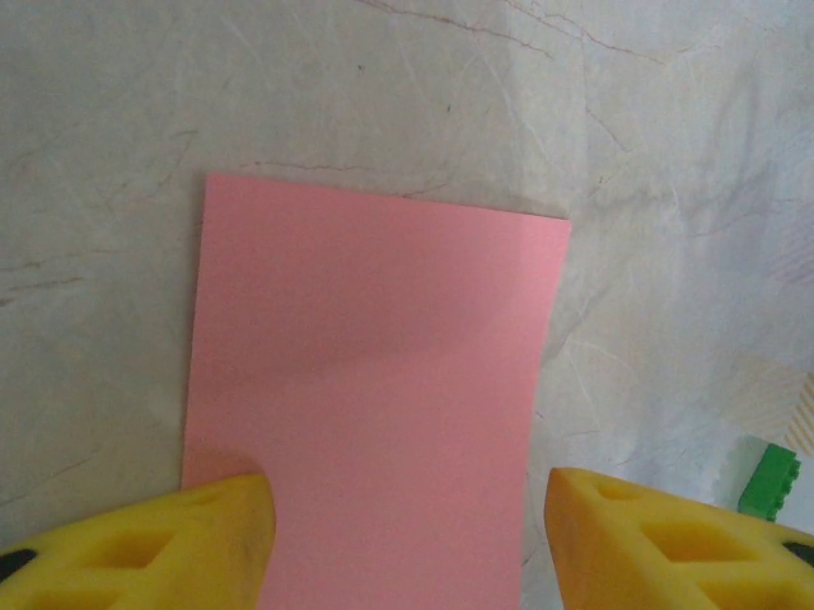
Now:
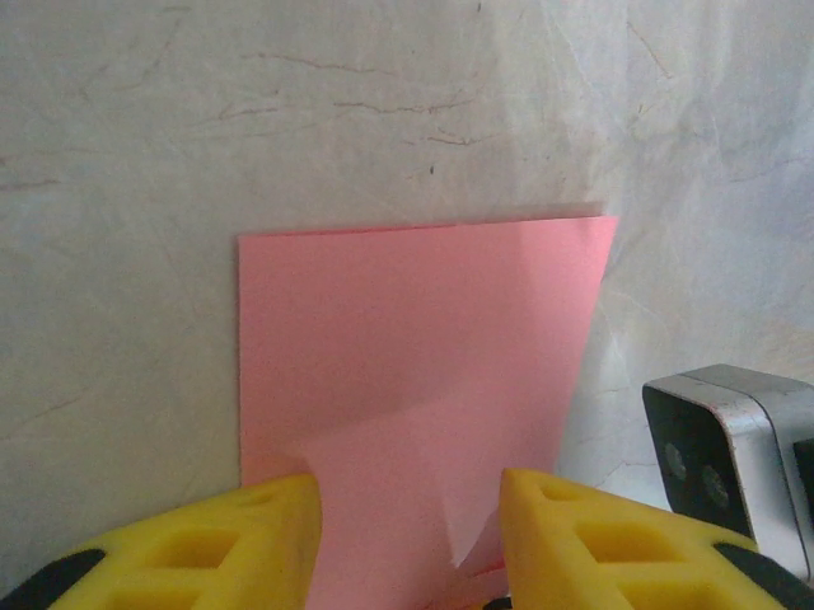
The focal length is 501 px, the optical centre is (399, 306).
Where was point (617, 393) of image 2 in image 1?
[587, 434]
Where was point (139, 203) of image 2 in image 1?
[149, 292]
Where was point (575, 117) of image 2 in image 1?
[539, 192]
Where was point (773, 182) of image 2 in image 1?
[734, 233]
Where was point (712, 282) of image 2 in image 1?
[678, 327]
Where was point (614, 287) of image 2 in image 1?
[581, 338]
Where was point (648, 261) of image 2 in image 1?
[613, 312]
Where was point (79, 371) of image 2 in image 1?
[92, 436]
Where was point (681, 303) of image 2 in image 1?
[647, 348]
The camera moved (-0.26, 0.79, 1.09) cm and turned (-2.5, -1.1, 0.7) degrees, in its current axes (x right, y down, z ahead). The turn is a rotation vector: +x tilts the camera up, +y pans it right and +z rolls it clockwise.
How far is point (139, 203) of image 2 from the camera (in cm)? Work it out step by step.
Same point in image 1: (149, 292)
Lens distortion: small
Without the rotation = (149, 292) rotated by (2.5, 1.1, -0.7) degrees = (160, 273)
Parallax in y = 273 - 203 = 70 px
Pixels from centre = 273 - 306 = -33 px
Depth = (focal length * move down - pixels from centre * move ahead) / parallax = (501 * 0.79 - (-33) * 1.09) / 70 = (395.79 - (-35.97)) / 70 = 431.76 / 70 = 6.2 cm
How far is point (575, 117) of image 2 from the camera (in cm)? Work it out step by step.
Same point in image 1: (539, 192)
Lens distortion: small
Without the rotation = (539, 192) rotated by (2.5, 1.1, -0.7) degrees = (549, 166)
Parallax in y = 166 - 117 = 49 px
Pixels from centre = 166 - 306 = -140 px
Depth = (focal length * move down - pixels from centre * move ahead) / parallax = (501 * 0.79 - (-140) * 1.09) / 49 = (395.79 - (-152.6)) / 49 = 548.39 / 49 = 11.2 cm
